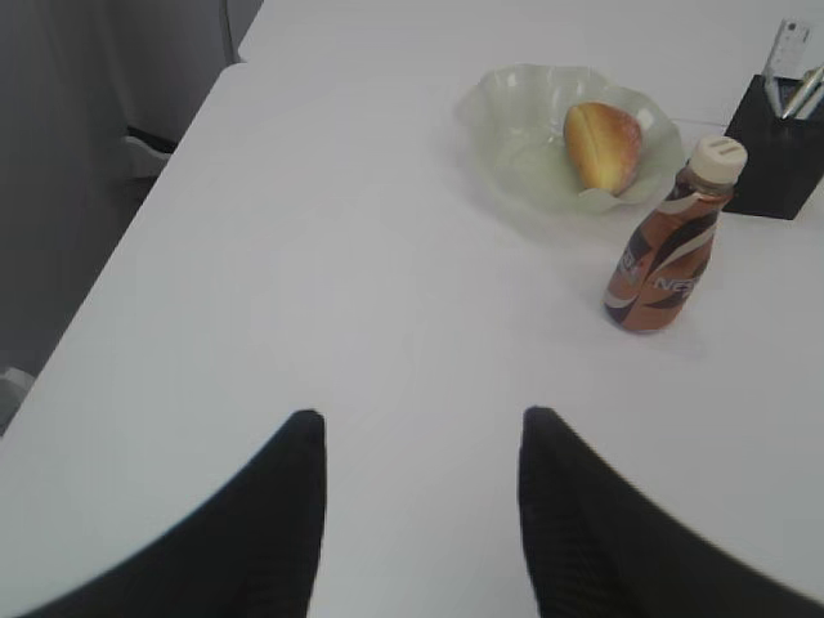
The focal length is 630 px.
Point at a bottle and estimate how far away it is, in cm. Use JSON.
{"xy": [668, 237], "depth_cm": 44.4}
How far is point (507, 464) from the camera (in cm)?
42.5
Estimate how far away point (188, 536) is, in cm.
7.7
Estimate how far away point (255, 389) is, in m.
0.448
